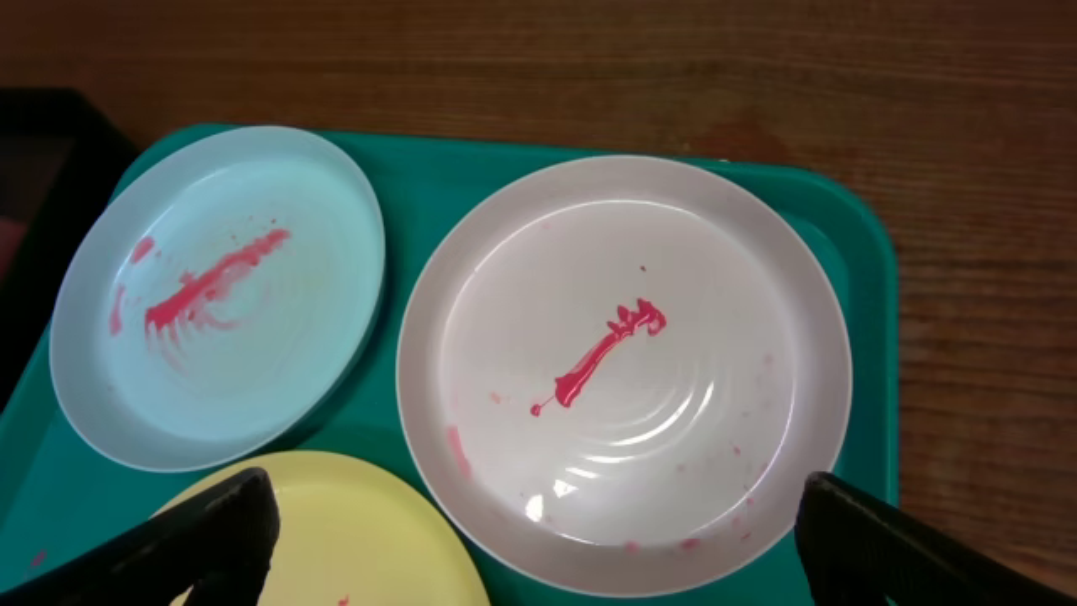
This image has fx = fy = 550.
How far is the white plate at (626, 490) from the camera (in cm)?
22.6
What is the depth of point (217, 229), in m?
0.309
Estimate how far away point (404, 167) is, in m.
0.300
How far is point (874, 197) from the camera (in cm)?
25.4
